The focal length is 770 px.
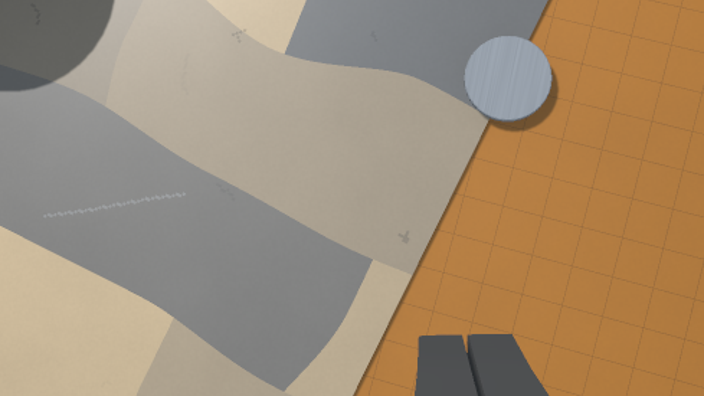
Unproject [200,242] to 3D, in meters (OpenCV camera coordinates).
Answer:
(-0.035, 0.010, 0.182)

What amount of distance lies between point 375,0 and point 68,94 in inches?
3.05

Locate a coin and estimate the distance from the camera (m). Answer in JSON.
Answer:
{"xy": [507, 78], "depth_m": 0.177}

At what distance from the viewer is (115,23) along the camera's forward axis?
188 mm

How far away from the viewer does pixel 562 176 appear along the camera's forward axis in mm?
177

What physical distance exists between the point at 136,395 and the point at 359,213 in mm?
67

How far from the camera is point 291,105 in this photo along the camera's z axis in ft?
0.60

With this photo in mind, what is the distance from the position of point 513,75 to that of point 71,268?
113mm

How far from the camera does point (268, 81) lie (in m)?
0.18

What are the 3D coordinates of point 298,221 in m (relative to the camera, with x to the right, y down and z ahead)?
(-0.012, 0.005, 0.180)

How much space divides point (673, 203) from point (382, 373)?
76 mm

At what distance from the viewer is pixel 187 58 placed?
0.19m

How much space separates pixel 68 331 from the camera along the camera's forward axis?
0.598 ft

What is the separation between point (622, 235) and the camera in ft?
0.57

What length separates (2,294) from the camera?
18.4cm
